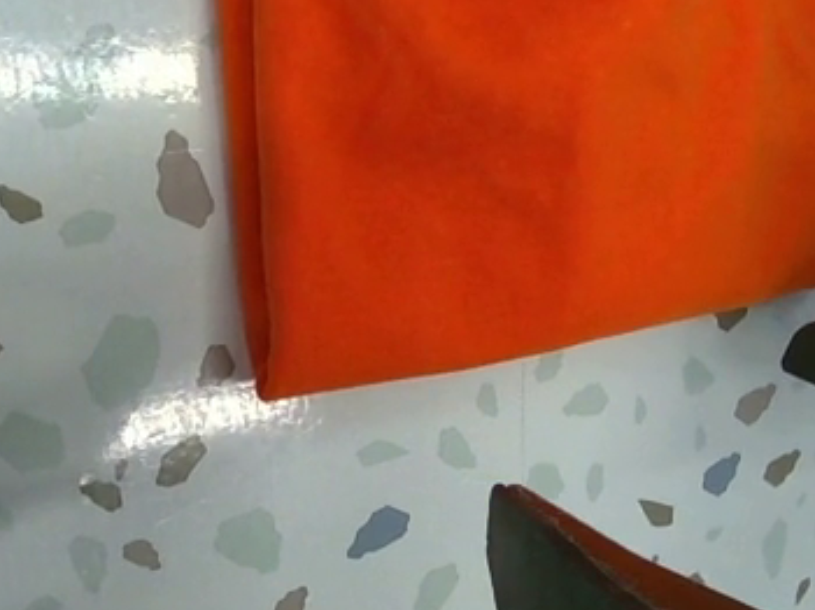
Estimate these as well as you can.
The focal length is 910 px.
Q1. find the forward offset of the orange cloth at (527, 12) from the fingertips along the approach axis
(in cm) Digits only.
A1. 10.0

Q2. How far left or right of the fingertips is the orange cloth? (in cm)
A2. 6.2 right

